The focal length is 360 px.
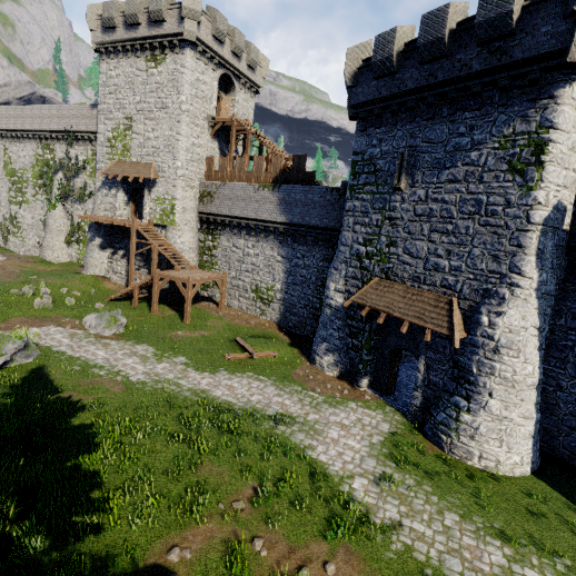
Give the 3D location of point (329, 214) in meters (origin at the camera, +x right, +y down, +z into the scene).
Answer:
(2.68, -4.68, 22.24)

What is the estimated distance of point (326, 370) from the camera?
19.8m

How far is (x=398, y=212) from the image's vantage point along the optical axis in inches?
646

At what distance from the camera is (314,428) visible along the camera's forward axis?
47.2 ft

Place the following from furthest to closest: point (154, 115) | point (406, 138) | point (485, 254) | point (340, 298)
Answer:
1. point (154, 115)
2. point (340, 298)
3. point (406, 138)
4. point (485, 254)

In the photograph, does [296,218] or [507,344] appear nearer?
[507,344]

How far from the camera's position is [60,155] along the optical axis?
127ft

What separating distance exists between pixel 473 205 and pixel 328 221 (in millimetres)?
10044

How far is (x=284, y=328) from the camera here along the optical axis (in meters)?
25.9

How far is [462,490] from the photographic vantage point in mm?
11680

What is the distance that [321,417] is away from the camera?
15278 millimetres

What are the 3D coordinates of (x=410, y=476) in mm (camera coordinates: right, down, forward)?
(4215, 6412, 12134)

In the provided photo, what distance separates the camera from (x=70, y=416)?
44.5 feet

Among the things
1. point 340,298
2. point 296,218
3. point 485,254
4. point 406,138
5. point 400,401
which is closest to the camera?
point 485,254

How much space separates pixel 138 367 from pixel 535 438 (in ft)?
57.6

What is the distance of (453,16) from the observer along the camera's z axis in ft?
43.4

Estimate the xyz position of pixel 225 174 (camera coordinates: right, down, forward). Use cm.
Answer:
(-512, -944, 2941)

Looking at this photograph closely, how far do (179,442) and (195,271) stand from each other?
16609mm

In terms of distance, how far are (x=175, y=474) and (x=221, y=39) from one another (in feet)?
103

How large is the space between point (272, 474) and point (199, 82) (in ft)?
94.5

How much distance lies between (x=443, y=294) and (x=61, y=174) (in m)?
41.2

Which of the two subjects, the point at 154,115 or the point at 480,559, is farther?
the point at 154,115

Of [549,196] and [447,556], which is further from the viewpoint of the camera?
[549,196]
